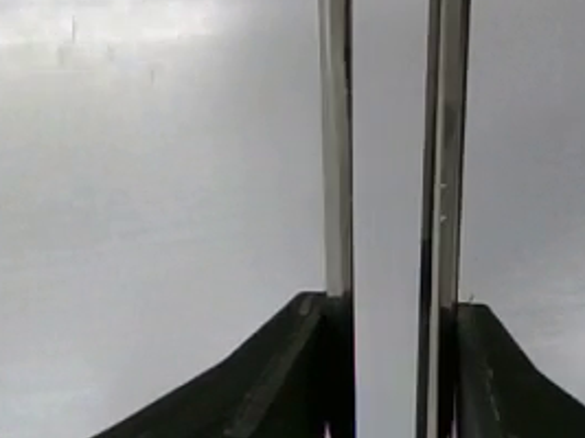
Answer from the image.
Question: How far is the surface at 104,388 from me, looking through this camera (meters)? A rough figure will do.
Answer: It's 0.32 meters away.

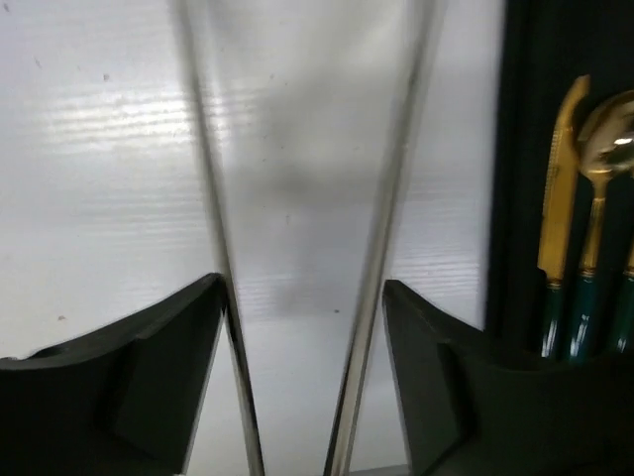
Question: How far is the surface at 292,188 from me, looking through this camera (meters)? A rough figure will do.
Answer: It's 0.21 meters away.

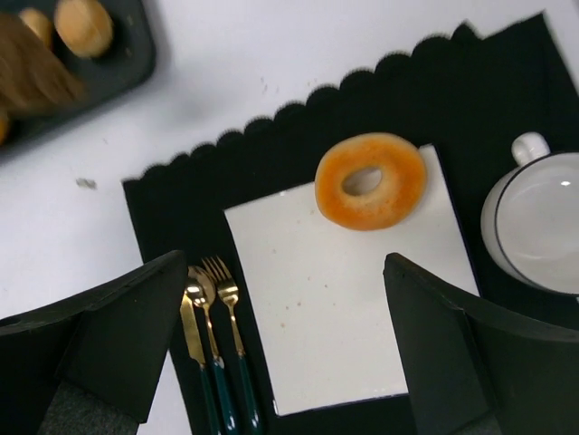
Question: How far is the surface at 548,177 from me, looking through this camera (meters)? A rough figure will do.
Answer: It's 0.28 meters away.

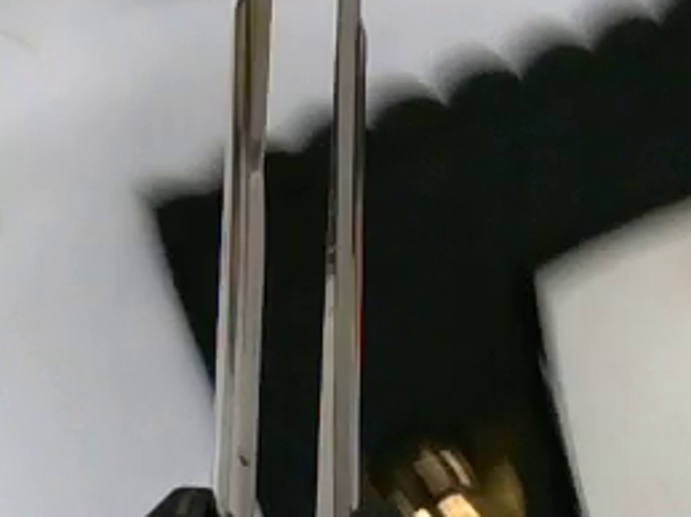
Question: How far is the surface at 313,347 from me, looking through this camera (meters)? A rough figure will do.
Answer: It's 0.39 meters away.

